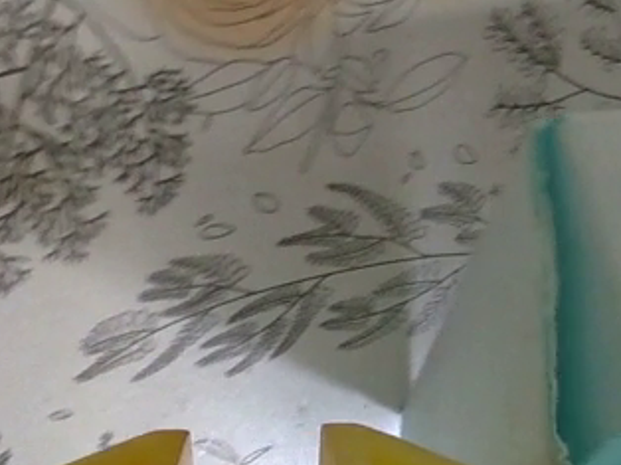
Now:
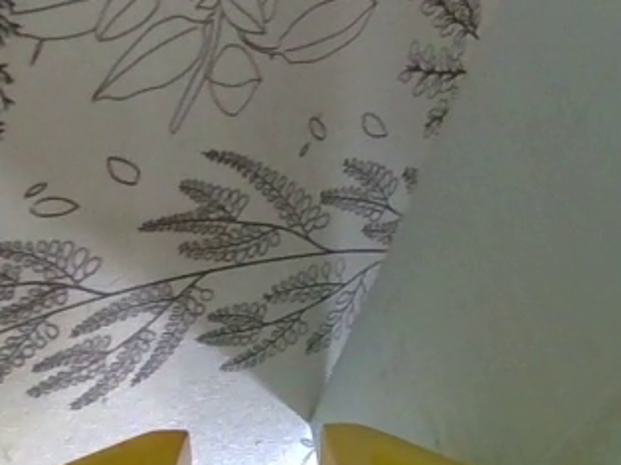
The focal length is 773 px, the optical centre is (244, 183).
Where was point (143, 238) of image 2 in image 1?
[280, 251]
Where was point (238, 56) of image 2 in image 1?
[353, 111]
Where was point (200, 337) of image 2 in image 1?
[323, 323]
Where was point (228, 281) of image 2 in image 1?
[344, 281]
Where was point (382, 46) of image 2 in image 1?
[472, 91]
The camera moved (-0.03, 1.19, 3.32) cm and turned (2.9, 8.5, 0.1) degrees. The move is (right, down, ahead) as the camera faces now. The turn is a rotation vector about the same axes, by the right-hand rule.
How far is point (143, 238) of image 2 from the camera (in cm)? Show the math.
Match in image 1: (280, 251)
Lens distortion: small
Corrected for the turn = (280, 251) rotated by (-2.9, -8.5, -0.1) degrees = (165, 291)
Disparity in y = 291 - 238 = 53 px
Pixels from centre = 291 - 183 = 108 px
Depth = (focal length * move down - pixels from centre * move ahead) / disparity = (773 * 1.19 - 108 * 3.32) / 53 = (919.87 - 358.56) / 53 = 561.31 / 53 = 10.6 cm
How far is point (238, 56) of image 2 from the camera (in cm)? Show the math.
Match in image 1: (353, 111)
Lens distortion: small
Corrected for the turn = (353, 111) rotated by (-2.9, -8.5, -0.1) degrees = (237, 151)
Disparity in y = 151 - 56 = 95 px
Pixels from centre = 151 - 183 = -32 px
Depth = (focal length * move down - pixels from centre * move ahead) / disparity = (773 * 1.19 - (-32) * 3.32) / 95 = (919.87 - (-106.24)) / 95 = 1026.11 / 95 = 10.8 cm
